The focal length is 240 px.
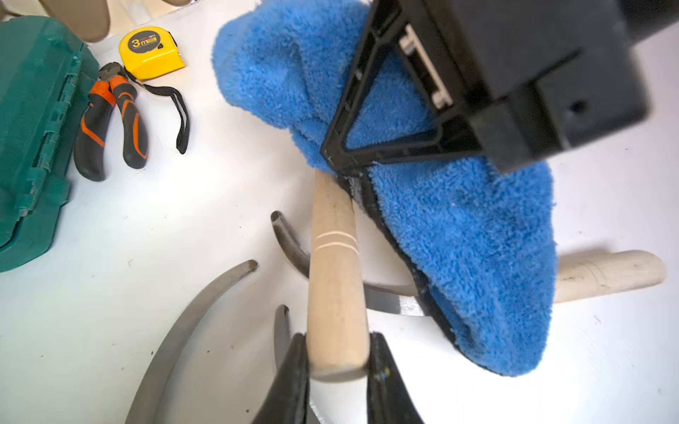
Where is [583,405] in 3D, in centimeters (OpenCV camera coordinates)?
(15.4, 11.5, 14.9)

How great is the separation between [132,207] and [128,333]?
100 millimetres

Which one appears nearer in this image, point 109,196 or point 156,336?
point 156,336

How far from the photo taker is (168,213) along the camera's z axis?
0.687ft

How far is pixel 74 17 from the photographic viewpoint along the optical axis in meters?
0.31

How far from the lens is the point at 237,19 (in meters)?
0.11

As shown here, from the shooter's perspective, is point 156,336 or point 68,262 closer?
point 156,336

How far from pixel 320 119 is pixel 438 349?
159 mm

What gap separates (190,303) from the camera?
0.18 metres

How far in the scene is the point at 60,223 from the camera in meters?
0.21

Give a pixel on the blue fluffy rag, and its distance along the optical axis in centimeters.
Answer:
[459, 239], 11.1 centimeters

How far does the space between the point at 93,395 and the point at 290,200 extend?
0.18m

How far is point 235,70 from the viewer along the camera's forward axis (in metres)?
0.10

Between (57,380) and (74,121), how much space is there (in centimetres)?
22.0

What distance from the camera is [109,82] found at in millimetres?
255

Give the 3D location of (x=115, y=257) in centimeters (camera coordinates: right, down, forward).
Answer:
(-18.4, 3.5, 19.5)

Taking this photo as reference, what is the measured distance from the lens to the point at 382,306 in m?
0.17

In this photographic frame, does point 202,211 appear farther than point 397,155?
Yes
